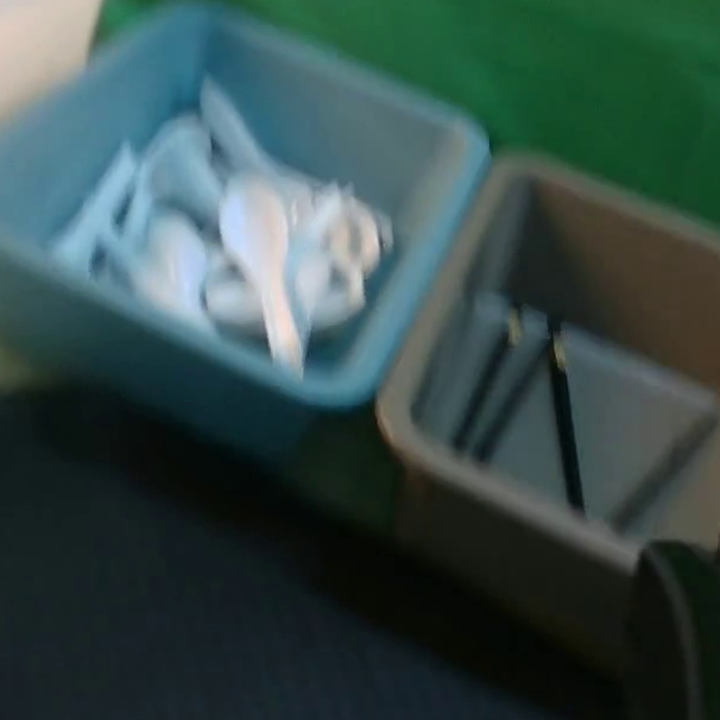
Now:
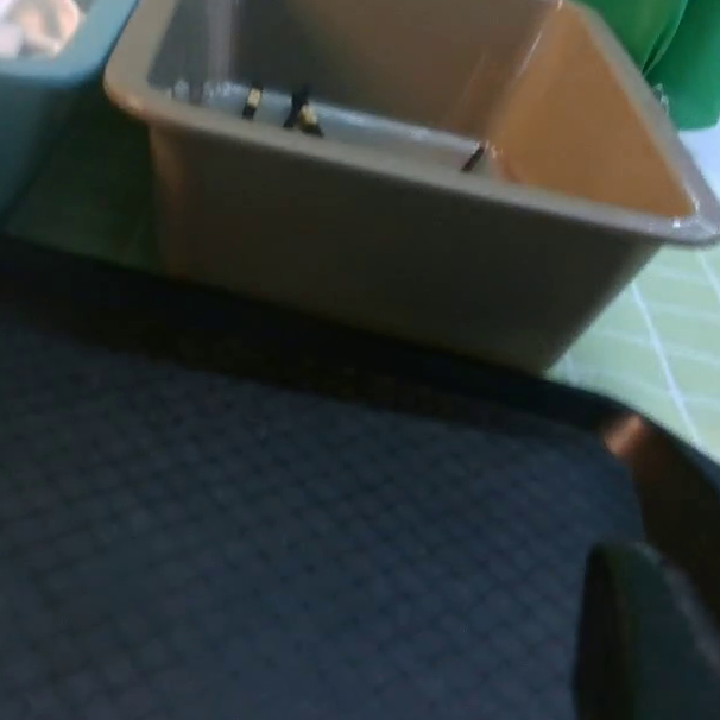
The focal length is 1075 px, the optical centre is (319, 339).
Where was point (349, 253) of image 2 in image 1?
[547, 576]
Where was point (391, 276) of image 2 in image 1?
[579, 598]
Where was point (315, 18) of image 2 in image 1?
[583, 263]
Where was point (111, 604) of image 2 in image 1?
out of view
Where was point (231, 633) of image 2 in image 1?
out of view
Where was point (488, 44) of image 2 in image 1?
out of view
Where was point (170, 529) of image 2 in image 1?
out of view
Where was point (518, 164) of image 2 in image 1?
out of view
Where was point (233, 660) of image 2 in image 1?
out of view
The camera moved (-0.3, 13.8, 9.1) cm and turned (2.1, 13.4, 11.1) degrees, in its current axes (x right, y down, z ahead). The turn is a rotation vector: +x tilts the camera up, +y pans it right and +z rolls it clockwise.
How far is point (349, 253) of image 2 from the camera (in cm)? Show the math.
Same point in image 1: (547, 576)
Lens distortion: small
Without the rotation = (547, 576) rotated by (-2.1, -13.4, -11.1) degrees = (339, 587)
Parallax in y = 587 - 253 = 334 px
Pixels from centre = 587 - 339 = 248 px
Depth = (focal length * move down - pixels from centre * move ahead) / parallax = (1075 * 13.8 - 248 * 9.1) / 334 = (14835 - 2256.8) / 334 = 12578.2 / 334 = 37.7 cm
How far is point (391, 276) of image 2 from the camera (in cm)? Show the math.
Same point in image 1: (579, 598)
Lens distortion: small
Without the rotation = (579, 598) rotated by (-2.1, -13.4, -11.1) degrees = (373, 601)
Parallax in y = 601 - 276 = 325 px
Pixels from centre = 601 - 339 = 262 px
Depth = (focal length * move down - pixels from centre * move ahead) / parallax = (1075 * 13.8 - 262 * 9.1) / 325 = (14835 - 2384.2) / 325 = 12450.8 / 325 = 38.3 cm
